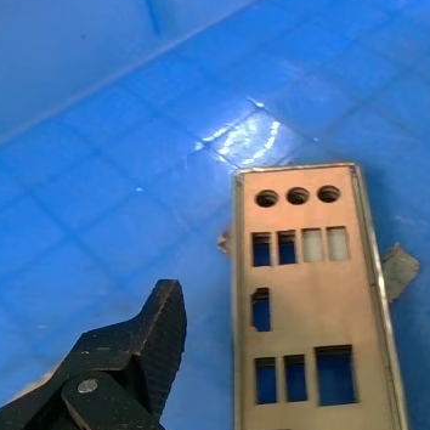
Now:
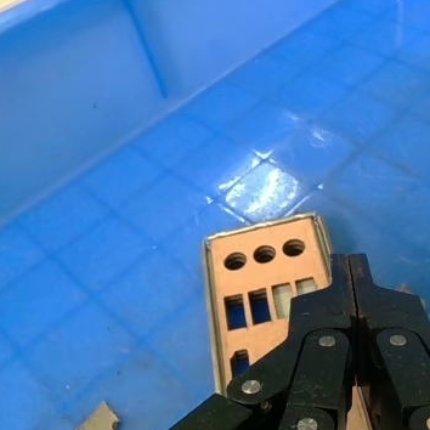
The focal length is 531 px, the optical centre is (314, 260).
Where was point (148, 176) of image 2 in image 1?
[136, 117]
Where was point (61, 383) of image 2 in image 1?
[35, 322]
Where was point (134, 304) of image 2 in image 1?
[115, 246]
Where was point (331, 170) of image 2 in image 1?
[328, 124]
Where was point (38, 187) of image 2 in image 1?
[17, 119]
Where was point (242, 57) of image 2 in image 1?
[240, 1]
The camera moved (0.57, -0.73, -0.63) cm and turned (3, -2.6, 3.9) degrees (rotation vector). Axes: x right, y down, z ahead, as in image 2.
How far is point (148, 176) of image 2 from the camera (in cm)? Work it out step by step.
Match in image 1: (136, 117)
Lens distortion: small
Corrected for the turn = (136, 117) rotated by (-3, 2.6, -3.9) degrees = (156, 159)
Shift in y = 159 - 176 = -17 px
Pixels from centre = 159 - 260 = -101 px
Depth = (focal length × move down - pixels from centre × move ahead) / shift = (531 × (-0.73) - (-101) × (-0.63)) / (-17) = (-387.63 - 63.63) / (-17) = -451.26 / (-17) = 26.5 cm
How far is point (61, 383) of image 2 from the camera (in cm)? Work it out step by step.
Match in image 1: (35, 322)
Lens distortion: small
Corrected for the turn = (35, 322) rotated by (-3, 2.6, -3.9) degrees = (69, 366)
Shift in y = 366 - 383 = -17 px
Pixels from centre = 366 - 260 = 106 px
Depth = (focal length × move down - pixels from centre × move ahead) / shift = (531 × (-0.73) - 106 × (-0.63)) / (-17) = (-387.63 - (-66.78)) / (-17) = -320.85 / (-17) = 18.9 cm
